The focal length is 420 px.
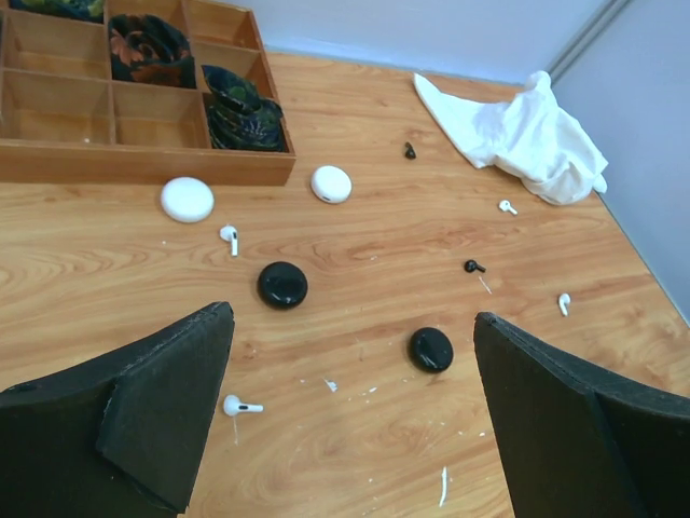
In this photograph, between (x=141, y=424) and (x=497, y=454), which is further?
(x=497, y=454)

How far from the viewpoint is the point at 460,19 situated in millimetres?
712

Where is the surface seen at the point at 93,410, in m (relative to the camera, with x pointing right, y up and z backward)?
(-0.044, -0.025, -0.072)

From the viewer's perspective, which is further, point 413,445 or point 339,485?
point 413,445

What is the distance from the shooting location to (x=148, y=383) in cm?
9.0

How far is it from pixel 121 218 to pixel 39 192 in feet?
0.232

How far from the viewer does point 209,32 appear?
561 millimetres

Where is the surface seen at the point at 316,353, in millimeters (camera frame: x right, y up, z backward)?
(-34, -86, -402)

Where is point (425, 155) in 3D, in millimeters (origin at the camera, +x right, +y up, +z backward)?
(109, 158, -625)

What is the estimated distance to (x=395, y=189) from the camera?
22.13 inches

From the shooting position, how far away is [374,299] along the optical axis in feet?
1.507

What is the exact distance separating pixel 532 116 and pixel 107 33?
0.568 meters

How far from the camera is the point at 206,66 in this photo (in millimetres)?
403

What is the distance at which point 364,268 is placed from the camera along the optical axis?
47.6 centimetres

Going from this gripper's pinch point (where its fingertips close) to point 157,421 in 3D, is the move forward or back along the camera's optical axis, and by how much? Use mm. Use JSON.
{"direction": "back", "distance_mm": 54}

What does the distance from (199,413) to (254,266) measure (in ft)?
1.016

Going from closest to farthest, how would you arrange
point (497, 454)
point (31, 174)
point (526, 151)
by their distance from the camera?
point (31, 174) → point (497, 454) → point (526, 151)

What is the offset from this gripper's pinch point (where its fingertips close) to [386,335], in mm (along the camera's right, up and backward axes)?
(37, -57, -293)

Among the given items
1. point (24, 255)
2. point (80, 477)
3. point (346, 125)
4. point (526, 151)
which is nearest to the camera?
point (80, 477)

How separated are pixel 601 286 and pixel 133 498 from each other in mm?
693

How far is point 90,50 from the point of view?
1.474ft

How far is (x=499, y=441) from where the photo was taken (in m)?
0.120

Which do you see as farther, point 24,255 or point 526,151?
point 526,151

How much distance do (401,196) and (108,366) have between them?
19.63 inches

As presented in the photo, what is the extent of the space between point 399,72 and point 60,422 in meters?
0.750

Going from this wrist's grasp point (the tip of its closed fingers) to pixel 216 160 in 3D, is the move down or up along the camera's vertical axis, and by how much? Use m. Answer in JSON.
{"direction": "up", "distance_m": 0.121}

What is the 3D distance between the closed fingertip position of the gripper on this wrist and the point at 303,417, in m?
0.250
